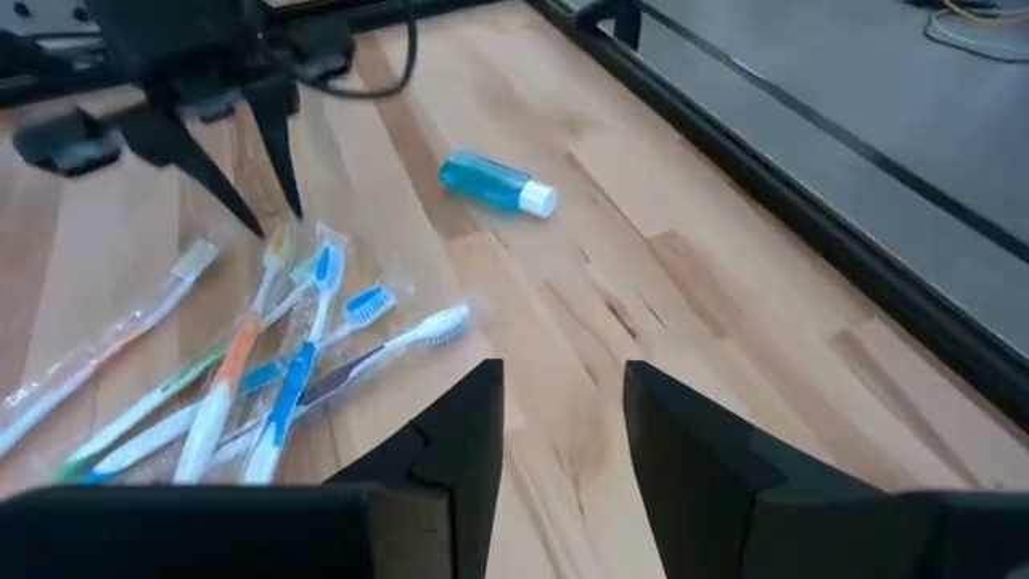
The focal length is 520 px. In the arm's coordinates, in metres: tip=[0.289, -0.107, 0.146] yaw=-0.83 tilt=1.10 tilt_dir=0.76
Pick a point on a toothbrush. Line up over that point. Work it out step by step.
Toothbrush: pixel (213, 412)
Where the gripper would land: below the picture
Error right in the picture: about -0.173 m
Error up in the picture: about 0.076 m
Picture right, in the arm's axes = (cos(yaw), sin(yaw)) = (cos(-0.83), sin(-0.83)) = (0.675, -0.738)
Picture up, in the arm's axes = (-sin(yaw), cos(yaw)) = (0.738, 0.675)
Move = error right * picture right + error up * picture up = -0.173 * (0.675, -0.738) + 0.076 * (0.738, 0.675) = (-0.061, 0.179) m
Target = tip + move = (0.289, -0.107) + (-0.061, 0.179) = (0.228, 0.072) m
Length of the move = sqrt((-0.061)^2 + 0.179^2) = 0.189 m
Lined up already (within 0.02 m)? 0.189 >= 0.02, so no
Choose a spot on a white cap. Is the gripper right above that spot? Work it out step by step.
White cap: pixel (537, 198)
Where the gripper would land: below the picture
Error right in the picture: about 0.000 m
Error up in the picture: about 0.237 m
Picture right, in the arm's axes = (cos(yaw), sin(yaw)) = (cos(-0.83), sin(-0.83)) = (0.675, -0.738)
Picture up, in the arm's axes = (-sin(yaw), cos(yaw)) = (0.738, 0.675)
Move = error right * picture right + error up * picture up = 0.000 * (0.675, -0.738) + 0.237 * (0.738, 0.675) = (0.175, 0.160) m
Target = tip + move = (0.289, -0.107) + (0.175, 0.160) = (0.464, 0.053) m
Length of the move = sqrt(0.175^2 + 0.160^2) = 0.237 m
Lined up (within 0.02 m)? 0.237 >= 0.02, so no
